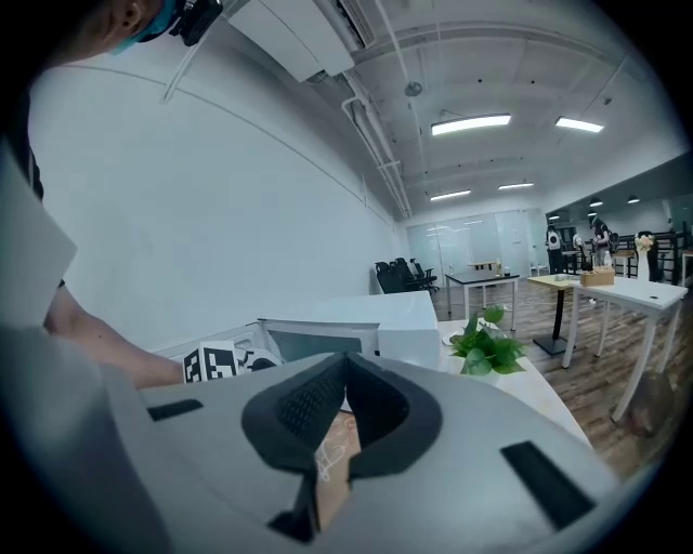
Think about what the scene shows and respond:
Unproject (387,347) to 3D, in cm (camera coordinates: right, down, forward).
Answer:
(6.4, 11.6, 24.3)

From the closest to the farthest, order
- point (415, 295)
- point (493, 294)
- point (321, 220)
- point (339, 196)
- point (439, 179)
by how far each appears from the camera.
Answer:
1. point (415, 295)
2. point (321, 220)
3. point (339, 196)
4. point (493, 294)
5. point (439, 179)

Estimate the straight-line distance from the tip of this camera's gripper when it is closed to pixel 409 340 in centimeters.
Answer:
16.5

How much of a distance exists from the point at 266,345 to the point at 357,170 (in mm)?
2884

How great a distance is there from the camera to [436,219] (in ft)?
16.227

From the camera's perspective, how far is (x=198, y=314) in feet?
1.700

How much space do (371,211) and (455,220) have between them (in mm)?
3614

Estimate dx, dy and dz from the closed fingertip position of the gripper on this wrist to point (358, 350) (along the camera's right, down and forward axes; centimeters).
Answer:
(3.4, 10.7, 22.4)

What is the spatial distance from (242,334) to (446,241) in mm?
5937

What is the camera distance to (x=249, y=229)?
782 mm

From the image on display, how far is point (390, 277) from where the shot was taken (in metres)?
2.580

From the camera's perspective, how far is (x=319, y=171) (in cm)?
144.8

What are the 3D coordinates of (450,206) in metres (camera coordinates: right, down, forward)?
(3.426, -2.266, 4.606)

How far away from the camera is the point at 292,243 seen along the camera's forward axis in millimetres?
1073

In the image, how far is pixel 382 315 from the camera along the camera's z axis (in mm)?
315

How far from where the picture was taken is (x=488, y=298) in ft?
9.981

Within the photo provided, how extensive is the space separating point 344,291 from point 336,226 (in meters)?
0.670

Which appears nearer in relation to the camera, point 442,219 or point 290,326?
point 290,326

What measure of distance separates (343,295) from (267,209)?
105.6 cm

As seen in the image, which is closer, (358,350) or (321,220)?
(358,350)

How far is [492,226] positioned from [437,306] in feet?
10.960

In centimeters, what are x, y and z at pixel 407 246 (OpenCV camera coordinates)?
(219.8, -104.1, 562.6)

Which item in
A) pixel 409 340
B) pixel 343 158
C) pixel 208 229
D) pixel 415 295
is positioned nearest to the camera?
pixel 409 340

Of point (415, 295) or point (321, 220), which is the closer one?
point (415, 295)

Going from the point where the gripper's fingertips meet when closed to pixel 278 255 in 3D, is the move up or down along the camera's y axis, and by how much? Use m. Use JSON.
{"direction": "up", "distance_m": 0.170}

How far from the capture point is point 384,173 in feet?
8.512

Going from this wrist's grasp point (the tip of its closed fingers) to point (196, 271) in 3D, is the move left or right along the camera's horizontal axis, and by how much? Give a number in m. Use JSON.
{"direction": "left", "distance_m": 0.604}
